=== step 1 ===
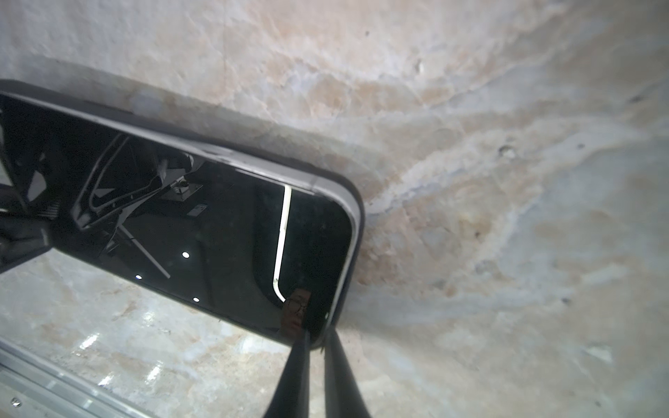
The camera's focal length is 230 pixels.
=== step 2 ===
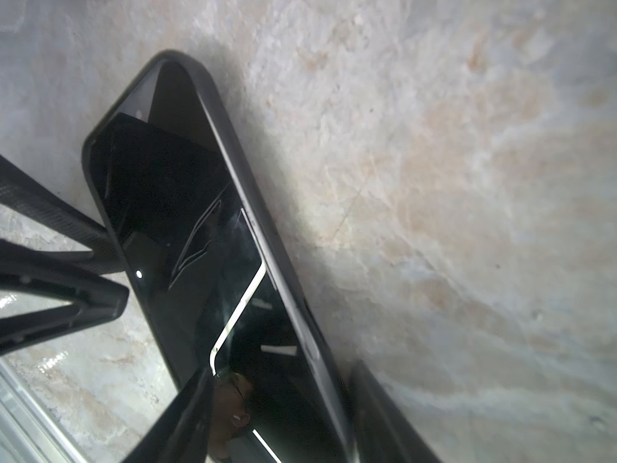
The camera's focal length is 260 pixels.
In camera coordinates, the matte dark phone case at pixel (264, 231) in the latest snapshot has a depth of 84 mm.
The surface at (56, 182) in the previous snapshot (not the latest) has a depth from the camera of 95 mm.
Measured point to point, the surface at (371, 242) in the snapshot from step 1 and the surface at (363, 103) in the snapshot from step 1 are 44 mm apart.
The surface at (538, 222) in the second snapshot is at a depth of 76 mm.
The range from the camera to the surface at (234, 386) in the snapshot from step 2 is 97 mm.
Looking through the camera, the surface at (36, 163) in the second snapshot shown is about 123 mm away.
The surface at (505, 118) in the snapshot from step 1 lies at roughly 63 mm from the camera.
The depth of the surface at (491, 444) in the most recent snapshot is 91 mm.
